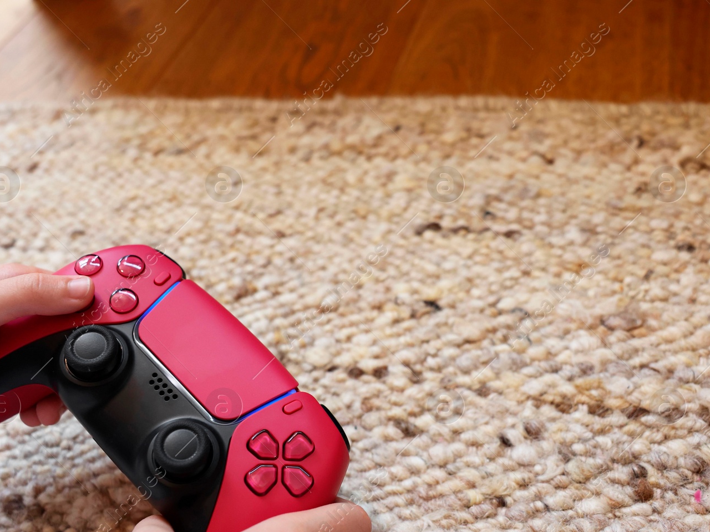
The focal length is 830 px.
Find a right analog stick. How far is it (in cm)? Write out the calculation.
Pixel: (182, 449)
Edges: (173, 481), (191, 420)
Apparent size = sqrt((191 - 173)**2 + (481 - 420)**2) = 64 px
Real size ~ 2.3 cm
Distance = focal length * real size / apparent size = 830 * 2.3 / 64 = 29.8 cm
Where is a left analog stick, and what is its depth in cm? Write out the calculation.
Pixel: (92, 353)
Edges: (64, 361), (121, 346)
Apparent size = sqrt((121 - 64)**2 + (361 - 346)**2) = 59 px
Real size ~ 2.2 cm
Distance = focal length * real size / apparent size = 830 * 2.2 / 59 = 30.9 cm
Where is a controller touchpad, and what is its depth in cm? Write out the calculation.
Pixel: (213, 353)
Edges: (156, 305), (271, 399)
Apparent size = sqrt((271 - 156)**2 + (399 - 305)**2) = 149 px
Real size ~ 5.9 cm
Distance = focal length * real size / apparent size = 830 * 5.9 / 149 = 32.9 cm
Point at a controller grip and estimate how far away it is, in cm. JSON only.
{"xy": [40, 341], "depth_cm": 33.1}
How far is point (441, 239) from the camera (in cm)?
43.6
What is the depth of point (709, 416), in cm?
36.7
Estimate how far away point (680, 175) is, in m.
0.447
